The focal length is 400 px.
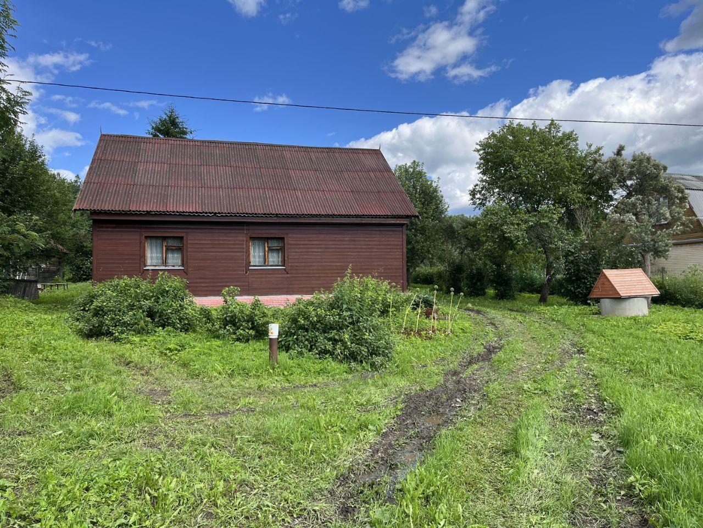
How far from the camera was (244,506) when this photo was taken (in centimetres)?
319

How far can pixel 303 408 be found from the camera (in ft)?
17.1

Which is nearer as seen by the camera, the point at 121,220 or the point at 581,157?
the point at 121,220

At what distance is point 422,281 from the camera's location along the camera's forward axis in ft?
103

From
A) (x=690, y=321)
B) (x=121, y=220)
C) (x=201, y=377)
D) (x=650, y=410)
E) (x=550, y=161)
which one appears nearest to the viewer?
(x=650, y=410)

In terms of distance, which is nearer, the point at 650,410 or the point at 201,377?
the point at 650,410

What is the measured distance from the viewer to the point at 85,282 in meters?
31.6

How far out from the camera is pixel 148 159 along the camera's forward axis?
626 inches

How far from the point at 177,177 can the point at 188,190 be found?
0.99 m

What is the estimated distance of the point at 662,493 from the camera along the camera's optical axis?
328 cm

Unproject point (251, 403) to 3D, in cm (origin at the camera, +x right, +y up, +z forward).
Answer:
(-135, -189, 543)

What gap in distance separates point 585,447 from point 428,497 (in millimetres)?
1943

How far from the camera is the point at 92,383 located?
19.1 ft

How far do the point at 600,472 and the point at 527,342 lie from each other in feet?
20.3

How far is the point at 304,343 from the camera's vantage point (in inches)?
301

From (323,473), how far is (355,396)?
1938mm

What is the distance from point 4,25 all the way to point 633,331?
63.8ft

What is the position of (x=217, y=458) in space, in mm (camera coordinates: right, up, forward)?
(-1264, -1832, 3777)

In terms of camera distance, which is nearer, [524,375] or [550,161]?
[524,375]

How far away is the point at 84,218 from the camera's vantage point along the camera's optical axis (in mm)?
35906

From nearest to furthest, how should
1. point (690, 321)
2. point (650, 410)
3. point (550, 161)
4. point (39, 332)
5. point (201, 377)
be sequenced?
point (650, 410)
point (201, 377)
point (39, 332)
point (690, 321)
point (550, 161)

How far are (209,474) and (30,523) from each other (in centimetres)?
124

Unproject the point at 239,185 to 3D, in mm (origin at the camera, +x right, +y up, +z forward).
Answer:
(-4334, 3056, 15562)
